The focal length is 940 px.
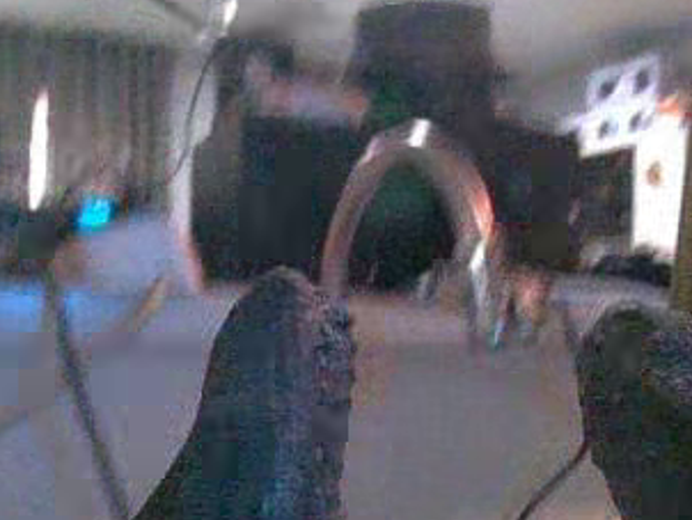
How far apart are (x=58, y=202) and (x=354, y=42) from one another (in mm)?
353

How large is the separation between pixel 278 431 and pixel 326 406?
0.041 feet

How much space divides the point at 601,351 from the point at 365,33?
29.58 inches

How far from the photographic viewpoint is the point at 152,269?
0.546m

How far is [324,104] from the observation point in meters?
0.740

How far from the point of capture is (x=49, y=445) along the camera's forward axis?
21.40 inches

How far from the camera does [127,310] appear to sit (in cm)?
54.4

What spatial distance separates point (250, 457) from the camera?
0.237 ft

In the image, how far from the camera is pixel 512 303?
0.421 metres

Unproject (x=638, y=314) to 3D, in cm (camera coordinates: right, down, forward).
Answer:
(3.1, 0.6, 9.6)

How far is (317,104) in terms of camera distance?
2.419 feet

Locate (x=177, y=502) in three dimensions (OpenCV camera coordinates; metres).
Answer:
(-0.013, 0.019, 0.070)

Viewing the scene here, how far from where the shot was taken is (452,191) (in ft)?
1.475

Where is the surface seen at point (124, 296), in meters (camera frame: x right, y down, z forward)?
(-0.128, 0.022, 0.543)

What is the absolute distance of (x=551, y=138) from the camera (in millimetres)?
807
